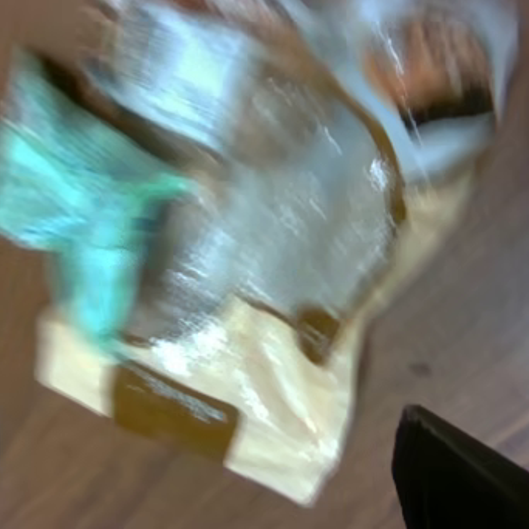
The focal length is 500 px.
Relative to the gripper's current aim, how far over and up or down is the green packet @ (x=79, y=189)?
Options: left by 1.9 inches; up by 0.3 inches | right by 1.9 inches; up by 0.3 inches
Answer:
left by 1.9 inches; up by 0.3 inches
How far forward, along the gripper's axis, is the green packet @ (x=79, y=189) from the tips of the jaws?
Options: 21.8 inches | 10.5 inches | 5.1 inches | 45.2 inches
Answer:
5.1 inches
